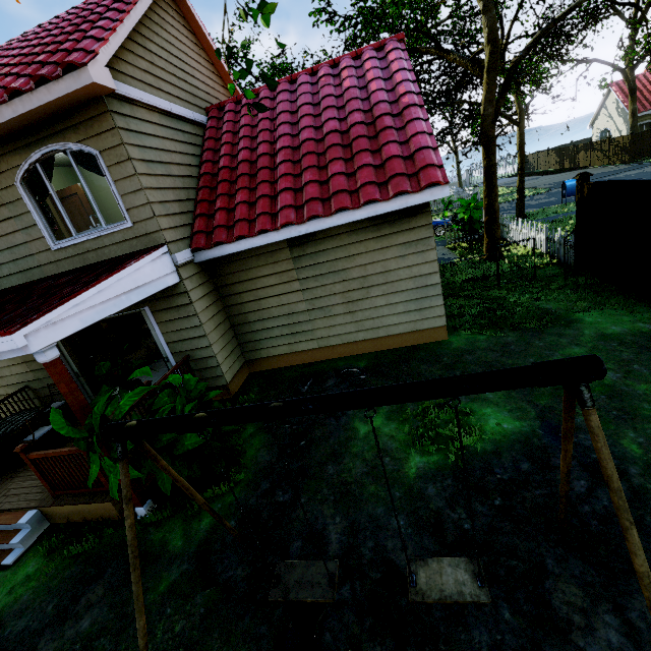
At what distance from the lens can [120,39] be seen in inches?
223

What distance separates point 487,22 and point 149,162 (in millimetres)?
9695

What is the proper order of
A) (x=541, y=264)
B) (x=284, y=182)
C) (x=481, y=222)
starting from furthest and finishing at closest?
(x=481, y=222) → (x=541, y=264) → (x=284, y=182)

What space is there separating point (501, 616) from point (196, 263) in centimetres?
722

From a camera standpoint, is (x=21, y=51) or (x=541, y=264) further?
(x=541, y=264)

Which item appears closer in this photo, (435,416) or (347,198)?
(435,416)

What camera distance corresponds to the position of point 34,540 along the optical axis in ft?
16.5

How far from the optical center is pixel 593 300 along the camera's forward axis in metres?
7.07

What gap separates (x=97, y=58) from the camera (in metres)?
5.05

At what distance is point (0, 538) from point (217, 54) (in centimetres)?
720

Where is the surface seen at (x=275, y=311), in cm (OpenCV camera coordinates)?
(-120, -33, 773)

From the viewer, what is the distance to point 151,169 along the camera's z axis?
20.4 feet

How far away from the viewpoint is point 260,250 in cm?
719

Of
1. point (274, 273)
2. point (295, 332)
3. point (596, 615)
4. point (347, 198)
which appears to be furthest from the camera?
point (295, 332)

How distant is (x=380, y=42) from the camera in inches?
305

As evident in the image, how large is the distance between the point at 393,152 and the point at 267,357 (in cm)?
540

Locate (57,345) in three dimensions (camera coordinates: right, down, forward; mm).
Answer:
(-6395, 473, 7766)

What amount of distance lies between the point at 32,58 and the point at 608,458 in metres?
9.76

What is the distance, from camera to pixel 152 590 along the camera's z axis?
3797 millimetres

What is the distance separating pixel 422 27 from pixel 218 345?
13495mm

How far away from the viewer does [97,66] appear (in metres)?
5.02

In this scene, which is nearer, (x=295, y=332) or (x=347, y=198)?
(x=347, y=198)

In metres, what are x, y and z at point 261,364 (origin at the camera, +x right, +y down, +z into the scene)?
(-1.64, 1.01, 8.40)
